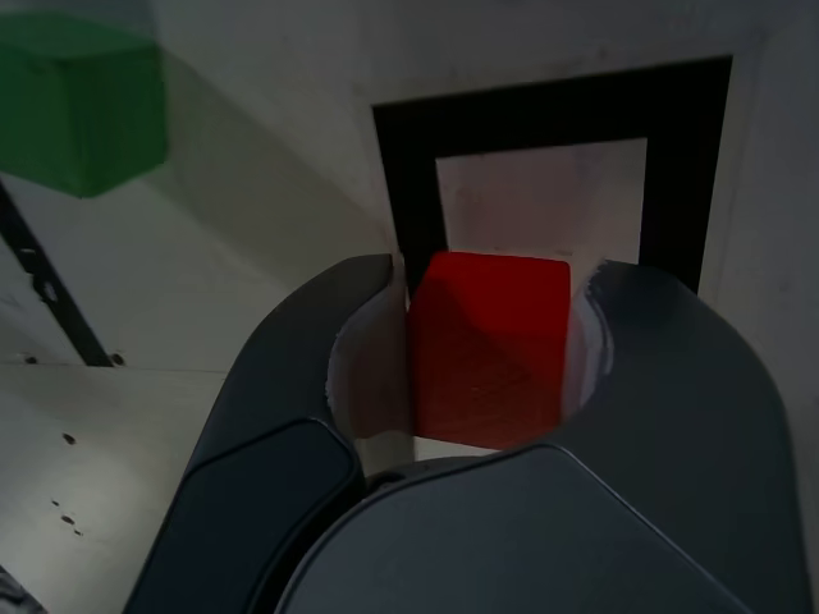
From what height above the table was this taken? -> 6.1 in
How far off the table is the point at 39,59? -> 1.5 in
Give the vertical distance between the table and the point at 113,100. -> 0.9 in
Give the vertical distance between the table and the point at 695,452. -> 4.2 in
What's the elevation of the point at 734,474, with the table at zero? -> 4.3 in
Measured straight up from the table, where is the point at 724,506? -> 4.5 in
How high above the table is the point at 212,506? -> 4.8 in
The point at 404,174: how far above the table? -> 0.0 in
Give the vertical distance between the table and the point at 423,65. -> 0.0 in
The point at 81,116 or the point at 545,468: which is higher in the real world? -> the point at 545,468
